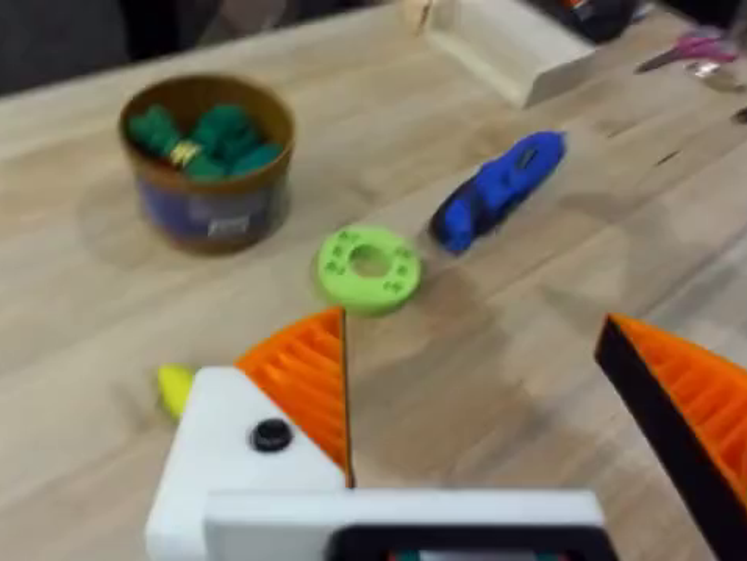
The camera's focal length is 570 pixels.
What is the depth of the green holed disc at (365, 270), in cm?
48.9
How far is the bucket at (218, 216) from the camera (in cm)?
48.8
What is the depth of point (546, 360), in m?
0.47
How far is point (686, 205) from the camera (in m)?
0.62
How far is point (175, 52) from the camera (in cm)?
160.7
